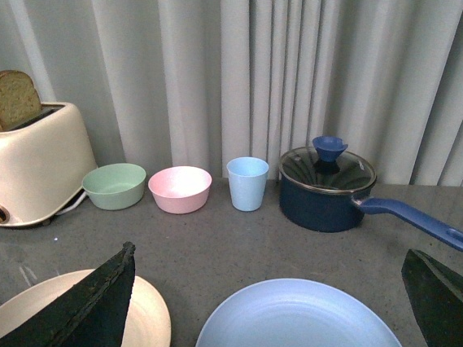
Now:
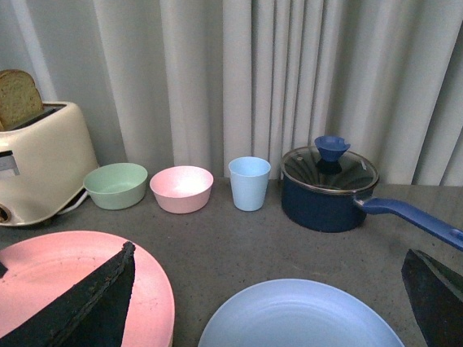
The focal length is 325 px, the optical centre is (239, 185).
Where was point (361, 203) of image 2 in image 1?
[359, 203]
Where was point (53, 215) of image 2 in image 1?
[51, 215]
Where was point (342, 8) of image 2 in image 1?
[339, 9]
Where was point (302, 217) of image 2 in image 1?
[300, 217]
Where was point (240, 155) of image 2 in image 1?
[238, 155]
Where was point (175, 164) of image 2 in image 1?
[173, 164]
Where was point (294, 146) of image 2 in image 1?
[293, 146]
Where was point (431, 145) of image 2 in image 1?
[429, 145]
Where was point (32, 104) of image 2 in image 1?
[30, 105]
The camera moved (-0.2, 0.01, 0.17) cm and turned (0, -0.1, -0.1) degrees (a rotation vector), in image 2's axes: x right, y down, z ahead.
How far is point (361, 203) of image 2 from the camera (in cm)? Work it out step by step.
Same point in image 1: (359, 203)
Lens distortion: small
Without the rotation = (359, 203) rotated by (0, 0.1, 0.1) degrees = (360, 203)
Shift in x = 360 - 361 = -1 px, too small to triangulate
Depth ≈ 50.3 cm
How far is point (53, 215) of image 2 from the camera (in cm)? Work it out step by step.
Same point in image 1: (51, 215)
Lens distortion: small
Without the rotation = (51, 215) rotated by (0, 0.1, 0.1) degrees = (52, 215)
Shift in x = 52 - 53 = -1 px, too small to triangulate
Depth ≈ 55.4 cm
